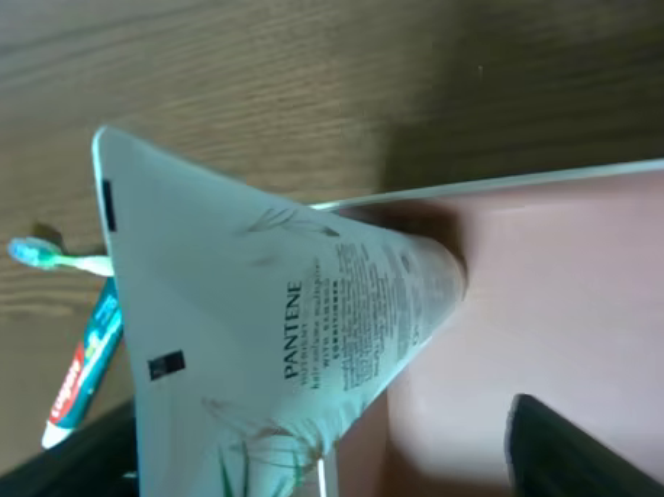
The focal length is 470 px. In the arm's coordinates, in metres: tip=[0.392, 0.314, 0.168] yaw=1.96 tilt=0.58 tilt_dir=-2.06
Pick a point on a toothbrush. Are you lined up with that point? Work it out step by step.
Toothbrush: pixel (35, 252)
Going straight down, the gripper lands at: (389, 384)
Error right in the picture ≈ -0.310 m
Error up in the picture ≈ 0.040 m
Picture right, in the arm's axes = (cos(yaw), sin(yaw)) = (cos(1.96), sin(1.96)) = (-0.379, 0.925)
Picture up, in the arm's axes = (-sin(yaw), cos(yaw)) = (-0.925, -0.379)
Move = error right × picture right + error up × picture up = -0.310 × (-0.379, 0.925) + 0.040 × (-0.925, -0.379) = (0.080, -0.302) m
Target = tip + move = (0.392, 0.314) + (0.080, -0.302) = (0.472, 0.012) m
Length of the move = √(0.080² + (-0.302)²) = 0.312 m
Lined up (within 0.02 m)? 0.312 ≥ 0.02, so no
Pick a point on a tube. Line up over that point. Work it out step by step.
Tube: pixel (308, 296)
Going straight down, the gripper lands at: (389, 384)
Error right in the picture ≈ -0.009 m
Error up in the picture ≈ 0.026 m
Picture right, in the arm's axes = (cos(yaw), sin(yaw)) = (cos(1.96), sin(1.96)) = (-0.379, 0.925)
Picture up, in the arm's axes = (-sin(yaw), cos(yaw)) = (-0.925, -0.379)
Move = error right × picture right + error up × picture up = -0.009 × (-0.379, 0.925) + 0.026 × (-0.925, -0.379) = (-0.021, -0.018) m
Target = tip + move = (0.392, 0.314) + (-0.021, -0.018) = (0.371, 0.296) m
Length of the move = √((-0.021)² + (-0.018)²) = 0.028 m
Lined up already (within 0.02 m)? 0.028 ≥ 0.02, so no
